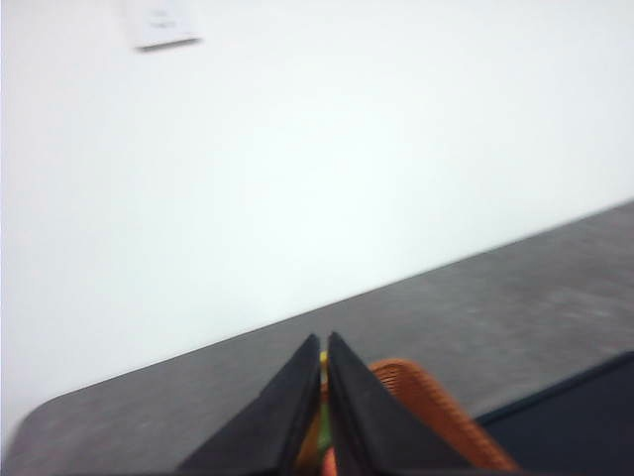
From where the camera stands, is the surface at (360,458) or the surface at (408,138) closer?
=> The surface at (360,458)
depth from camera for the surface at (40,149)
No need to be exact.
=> 61 cm
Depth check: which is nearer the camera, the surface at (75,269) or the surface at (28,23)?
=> The surface at (28,23)
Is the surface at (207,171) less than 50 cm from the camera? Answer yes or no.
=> No
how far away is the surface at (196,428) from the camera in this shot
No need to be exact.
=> 59 cm
